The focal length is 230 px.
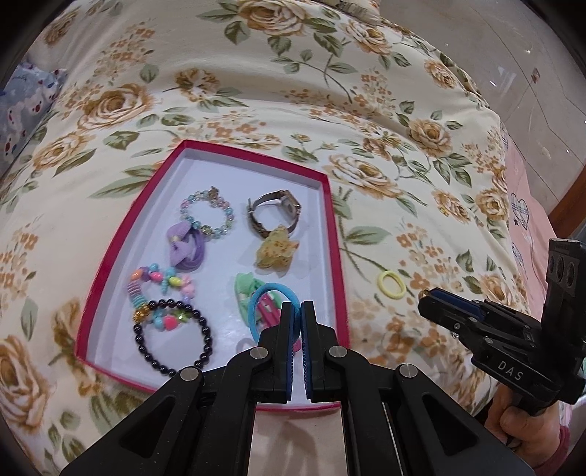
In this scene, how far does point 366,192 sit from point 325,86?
31.5 centimetres

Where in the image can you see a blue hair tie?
[254, 303]

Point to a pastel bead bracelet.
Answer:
(209, 214)

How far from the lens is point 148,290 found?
16.1 centimetres

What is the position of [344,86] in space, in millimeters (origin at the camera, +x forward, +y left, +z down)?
(448, -118, -410)

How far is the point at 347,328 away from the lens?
0.180 m

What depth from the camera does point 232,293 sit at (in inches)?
7.60

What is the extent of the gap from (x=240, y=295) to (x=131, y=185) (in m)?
0.197

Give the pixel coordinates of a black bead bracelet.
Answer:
[172,337]

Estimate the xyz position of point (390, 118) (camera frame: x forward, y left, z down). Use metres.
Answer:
(0.516, -0.265, -0.372)

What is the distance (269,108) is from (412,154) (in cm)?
40.6

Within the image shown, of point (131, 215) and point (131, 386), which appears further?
point (131, 215)

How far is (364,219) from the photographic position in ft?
1.032

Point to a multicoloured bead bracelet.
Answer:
[159,284]

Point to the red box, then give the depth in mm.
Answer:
[332, 234], 248 mm

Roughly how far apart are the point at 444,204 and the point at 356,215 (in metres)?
0.301

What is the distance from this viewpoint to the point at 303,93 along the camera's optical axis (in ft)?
1.454

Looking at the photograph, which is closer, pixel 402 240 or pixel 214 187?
pixel 214 187

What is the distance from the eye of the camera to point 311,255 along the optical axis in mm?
249

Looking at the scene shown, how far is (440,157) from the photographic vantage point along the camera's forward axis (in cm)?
58.1

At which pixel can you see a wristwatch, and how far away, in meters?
(273, 212), 0.265 meters

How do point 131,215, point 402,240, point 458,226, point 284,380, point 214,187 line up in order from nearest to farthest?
point 284,380, point 131,215, point 214,187, point 402,240, point 458,226

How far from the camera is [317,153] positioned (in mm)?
375
